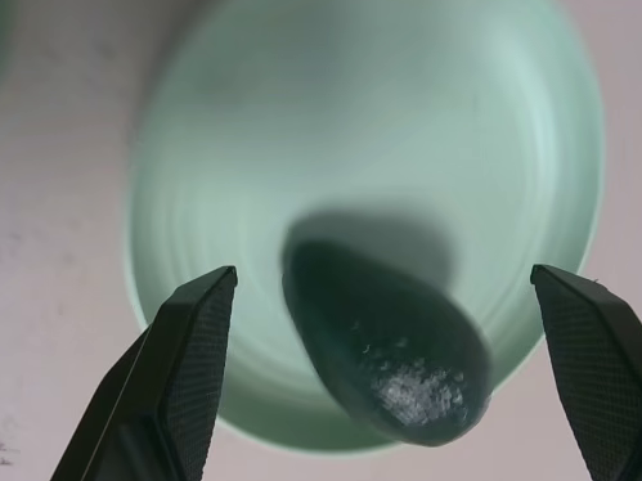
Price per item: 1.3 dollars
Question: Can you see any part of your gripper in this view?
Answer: Yes, both fingers

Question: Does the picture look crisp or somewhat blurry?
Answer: Somewhat blurry

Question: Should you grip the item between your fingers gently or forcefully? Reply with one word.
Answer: Gently

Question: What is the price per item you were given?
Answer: The price per item is 1.3 dollars.

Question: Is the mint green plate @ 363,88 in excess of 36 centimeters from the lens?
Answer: no

